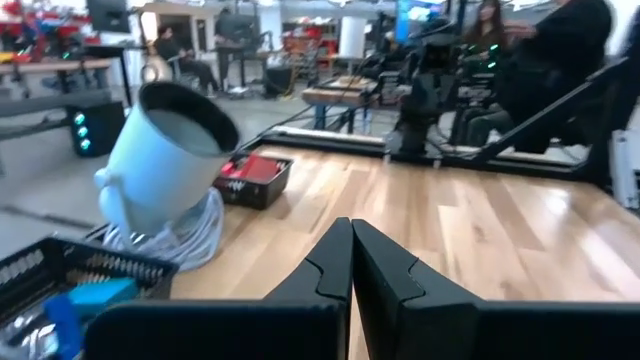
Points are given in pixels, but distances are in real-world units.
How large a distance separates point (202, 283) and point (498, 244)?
32.4 cm

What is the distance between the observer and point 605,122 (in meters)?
0.609

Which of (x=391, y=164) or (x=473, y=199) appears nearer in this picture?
(x=473, y=199)

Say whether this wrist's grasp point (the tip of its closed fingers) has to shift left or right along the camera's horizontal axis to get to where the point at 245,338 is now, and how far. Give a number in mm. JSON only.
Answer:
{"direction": "left", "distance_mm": 19}

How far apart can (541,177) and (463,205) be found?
0.731 ft

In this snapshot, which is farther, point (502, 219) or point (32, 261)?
point (502, 219)

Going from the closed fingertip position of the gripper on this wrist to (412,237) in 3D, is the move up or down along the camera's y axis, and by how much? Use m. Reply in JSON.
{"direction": "down", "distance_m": 0.045}

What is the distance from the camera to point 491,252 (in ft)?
1.172

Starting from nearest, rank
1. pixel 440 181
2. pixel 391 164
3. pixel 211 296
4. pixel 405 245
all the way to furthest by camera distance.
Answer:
1. pixel 211 296
2. pixel 405 245
3. pixel 440 181
4. pixel 391 164

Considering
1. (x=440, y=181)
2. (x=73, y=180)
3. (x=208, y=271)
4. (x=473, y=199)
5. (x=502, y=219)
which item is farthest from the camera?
(x=73, y=180)

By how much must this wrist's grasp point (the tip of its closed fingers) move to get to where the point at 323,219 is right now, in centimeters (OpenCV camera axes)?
(-0.8, 2.8, 30.3)

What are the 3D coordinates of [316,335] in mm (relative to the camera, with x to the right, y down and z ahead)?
(-1, 17, 36)

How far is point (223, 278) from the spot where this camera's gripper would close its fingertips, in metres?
0.241

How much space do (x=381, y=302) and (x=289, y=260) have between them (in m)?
0.278

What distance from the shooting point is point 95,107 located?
104.92 inches

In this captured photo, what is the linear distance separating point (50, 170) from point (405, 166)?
2749mm

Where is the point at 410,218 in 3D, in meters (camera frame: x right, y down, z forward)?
(0.115, 0.046, 0.419)

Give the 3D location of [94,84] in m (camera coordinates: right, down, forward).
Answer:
(-2.198, -0.948, 3.099)

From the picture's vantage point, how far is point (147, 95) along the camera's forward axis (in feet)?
1.104

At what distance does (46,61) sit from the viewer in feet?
8.763

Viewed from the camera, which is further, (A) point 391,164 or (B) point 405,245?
(A) point 391,164

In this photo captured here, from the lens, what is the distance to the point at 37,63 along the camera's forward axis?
102.67 inches

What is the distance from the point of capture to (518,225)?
0.406 meters

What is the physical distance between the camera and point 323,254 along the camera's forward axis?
0.079 meters

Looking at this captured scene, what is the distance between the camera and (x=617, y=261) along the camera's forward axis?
13.64 inches

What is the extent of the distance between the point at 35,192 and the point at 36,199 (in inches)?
4.69

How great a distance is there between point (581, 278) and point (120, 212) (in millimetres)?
471
